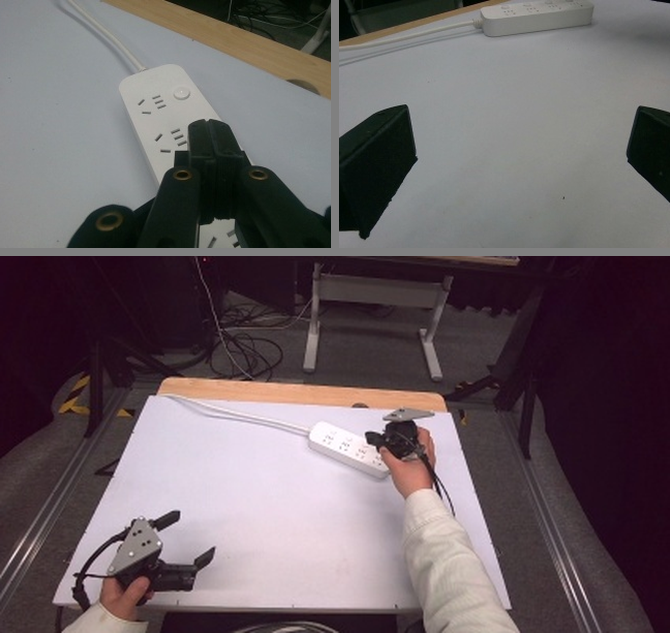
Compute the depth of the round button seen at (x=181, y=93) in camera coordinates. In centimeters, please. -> 20.1
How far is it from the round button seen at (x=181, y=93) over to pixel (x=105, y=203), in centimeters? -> 11.0
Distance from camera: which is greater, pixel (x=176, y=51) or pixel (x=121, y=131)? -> pixel (x=176, y=51)
